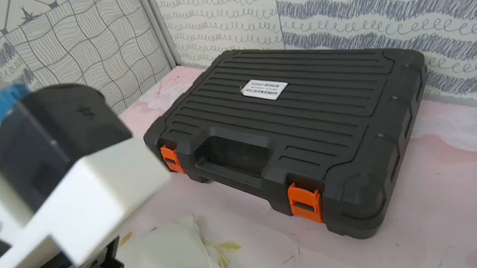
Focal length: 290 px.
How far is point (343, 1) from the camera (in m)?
0.463
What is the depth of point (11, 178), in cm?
8.7
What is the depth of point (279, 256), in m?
0.347
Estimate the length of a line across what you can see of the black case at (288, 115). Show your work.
Actual size ≈ 35.2 cm
Opposite edges: (192, 85), (405, 151)
Size in the image = √((405 − 192)² + (151 − 85)²) = 223 px
